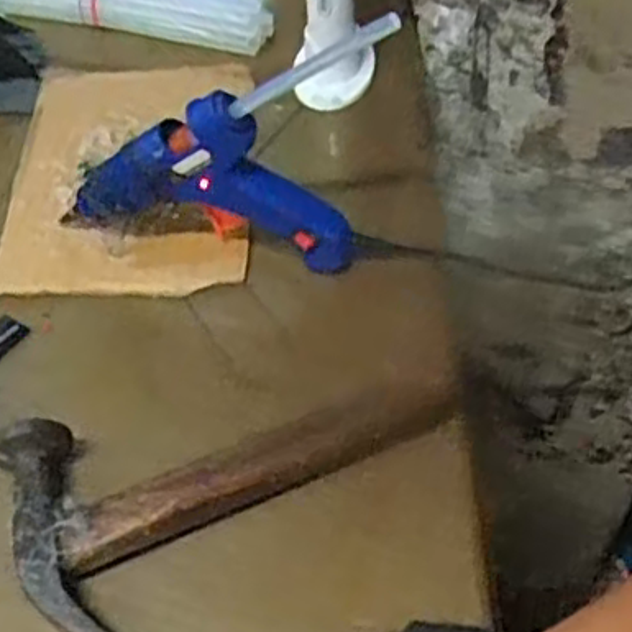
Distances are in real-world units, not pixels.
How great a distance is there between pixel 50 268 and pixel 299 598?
0.692ft

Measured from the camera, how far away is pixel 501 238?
643 millimetres

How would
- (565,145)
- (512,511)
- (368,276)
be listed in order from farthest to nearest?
(512,511)
(565,145)
(368,276)

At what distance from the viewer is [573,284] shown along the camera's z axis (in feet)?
2.206

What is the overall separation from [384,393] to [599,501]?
0.577 meters

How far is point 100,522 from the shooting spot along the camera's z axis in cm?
37.5

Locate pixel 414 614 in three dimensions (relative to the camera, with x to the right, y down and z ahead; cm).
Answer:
(3.7, 11.2, 37.2)

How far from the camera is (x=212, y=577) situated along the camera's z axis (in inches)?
14.98

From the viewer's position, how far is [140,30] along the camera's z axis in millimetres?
600

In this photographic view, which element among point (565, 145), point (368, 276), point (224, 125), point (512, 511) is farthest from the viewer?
point (512, 511)

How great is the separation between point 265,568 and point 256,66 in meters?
0.323

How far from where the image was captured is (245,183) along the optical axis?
1.443ft

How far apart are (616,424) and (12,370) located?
0.542 metres

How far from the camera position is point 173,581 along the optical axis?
1.245ft

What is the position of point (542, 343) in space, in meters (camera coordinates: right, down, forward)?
(0.167, 0.020, 0.725)

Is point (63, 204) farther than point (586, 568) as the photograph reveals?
No

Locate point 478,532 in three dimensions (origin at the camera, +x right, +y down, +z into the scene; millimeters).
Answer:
(64, 85, 388)

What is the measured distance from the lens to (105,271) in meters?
0.482

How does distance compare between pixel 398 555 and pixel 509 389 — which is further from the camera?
pixel 509 389

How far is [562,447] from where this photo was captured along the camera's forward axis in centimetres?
84.4

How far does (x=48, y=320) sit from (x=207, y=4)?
0.236m

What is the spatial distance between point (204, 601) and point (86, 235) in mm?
203

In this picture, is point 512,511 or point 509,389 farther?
point 512,511
